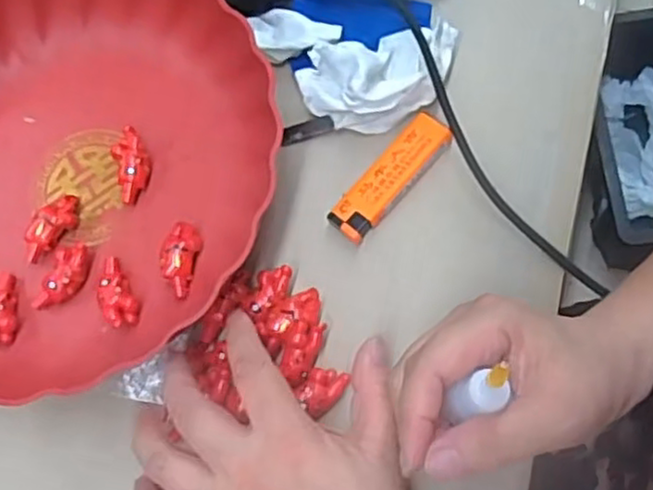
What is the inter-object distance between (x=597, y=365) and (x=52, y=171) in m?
0.32

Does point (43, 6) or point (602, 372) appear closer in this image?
point (602, 372)

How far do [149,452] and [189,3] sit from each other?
0.25 metres

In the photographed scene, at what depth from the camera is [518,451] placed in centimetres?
25.6

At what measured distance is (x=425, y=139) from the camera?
1.223ft

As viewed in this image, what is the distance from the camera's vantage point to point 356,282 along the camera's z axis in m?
0.37

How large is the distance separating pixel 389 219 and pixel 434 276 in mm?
39

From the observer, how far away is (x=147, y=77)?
41.5cm

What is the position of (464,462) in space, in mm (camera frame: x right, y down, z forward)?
(52, 82, 258)

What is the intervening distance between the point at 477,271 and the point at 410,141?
0.08m

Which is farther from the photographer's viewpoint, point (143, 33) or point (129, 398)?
point (143, 33)

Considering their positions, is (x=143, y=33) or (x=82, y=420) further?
(x=143, y=33)

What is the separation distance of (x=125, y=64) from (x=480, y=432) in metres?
0.30

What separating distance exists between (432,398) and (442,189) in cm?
14.0

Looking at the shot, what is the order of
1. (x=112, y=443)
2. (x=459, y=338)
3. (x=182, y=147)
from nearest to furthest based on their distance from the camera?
(x=459, y=338), (x=112, y=443), (x=182, y=147)

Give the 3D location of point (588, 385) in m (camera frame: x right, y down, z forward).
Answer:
(0.104, 0.056, 0.270)

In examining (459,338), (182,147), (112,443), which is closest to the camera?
(459,338)

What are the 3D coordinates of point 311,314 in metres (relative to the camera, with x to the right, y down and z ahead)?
(-0.008, 0.036, 0.354)

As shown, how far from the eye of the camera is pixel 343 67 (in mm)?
370

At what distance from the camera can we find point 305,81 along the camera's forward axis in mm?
389

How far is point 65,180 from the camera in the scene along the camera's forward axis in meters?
0.41

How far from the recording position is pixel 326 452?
295 mm

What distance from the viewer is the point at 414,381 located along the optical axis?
0.27m
